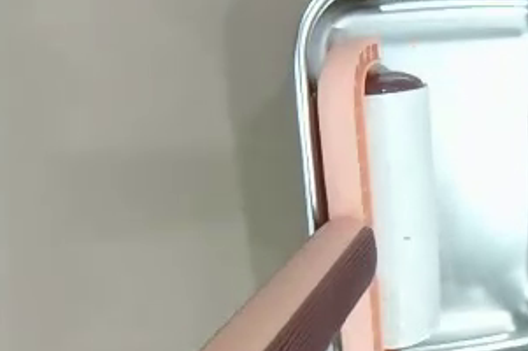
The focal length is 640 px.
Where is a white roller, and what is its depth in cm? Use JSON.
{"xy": [399, 109], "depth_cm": 21.6}
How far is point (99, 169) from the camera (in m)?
0.260
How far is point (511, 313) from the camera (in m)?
0.297
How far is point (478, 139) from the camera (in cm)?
27.0
